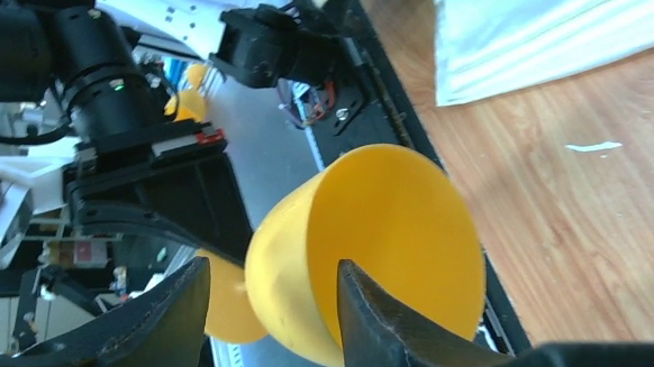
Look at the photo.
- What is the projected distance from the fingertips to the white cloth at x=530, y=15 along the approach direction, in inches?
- Approx. 9.4in
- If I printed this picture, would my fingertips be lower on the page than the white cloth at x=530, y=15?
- Yes
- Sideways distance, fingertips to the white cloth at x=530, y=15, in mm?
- Right by 185mm
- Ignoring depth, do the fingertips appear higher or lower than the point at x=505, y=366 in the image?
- Higher
